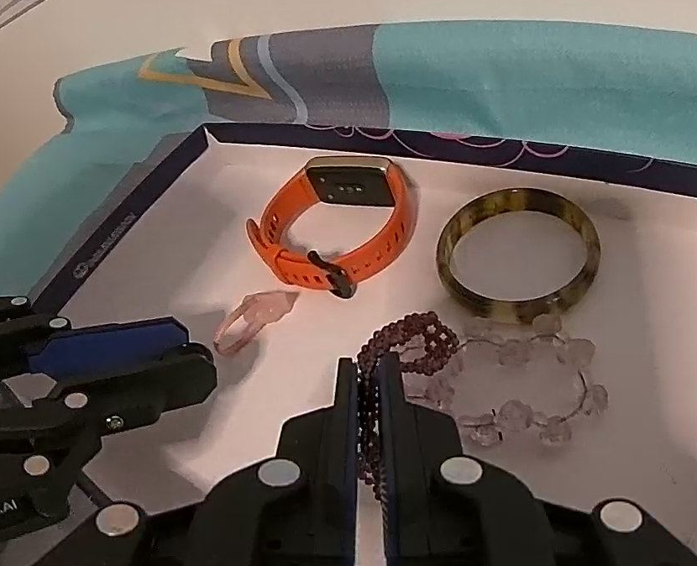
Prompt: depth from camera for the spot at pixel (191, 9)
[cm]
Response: 34.2 centimeters

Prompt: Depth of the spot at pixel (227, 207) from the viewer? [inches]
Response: 10.6 inches

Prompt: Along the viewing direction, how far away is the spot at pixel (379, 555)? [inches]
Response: 5.4 inches

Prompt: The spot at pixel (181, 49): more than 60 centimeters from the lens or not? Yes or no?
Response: no

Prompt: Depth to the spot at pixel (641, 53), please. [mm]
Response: 194 millimeters

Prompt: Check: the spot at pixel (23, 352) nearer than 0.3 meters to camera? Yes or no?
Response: yes

